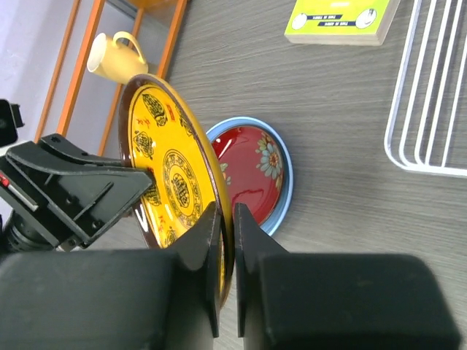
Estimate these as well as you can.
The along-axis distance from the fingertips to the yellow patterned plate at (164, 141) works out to 5.7 centimetres.
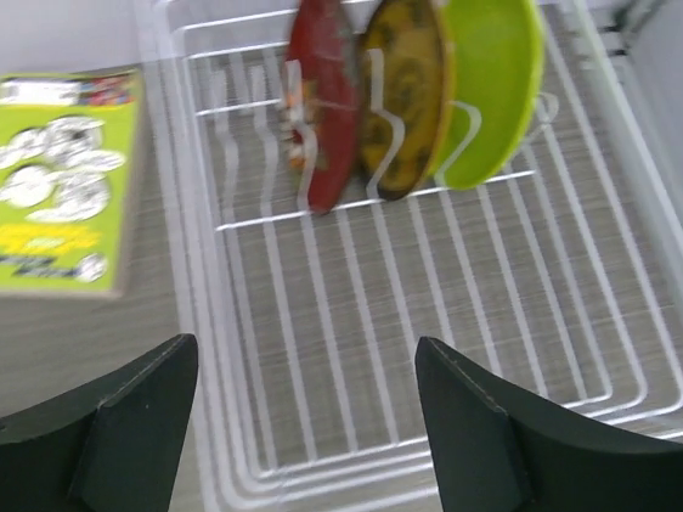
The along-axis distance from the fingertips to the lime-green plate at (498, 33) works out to 26.2 centimetres.
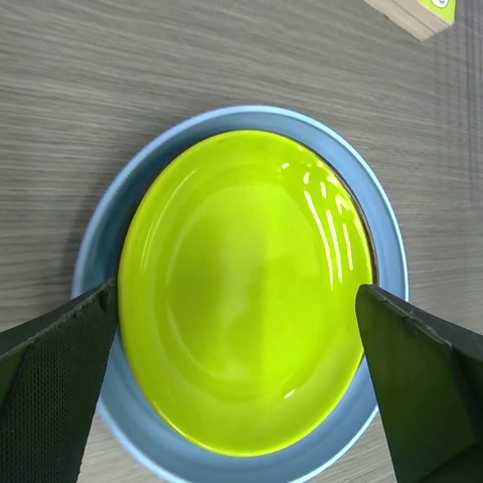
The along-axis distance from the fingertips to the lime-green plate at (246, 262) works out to 3.9 centimetres.
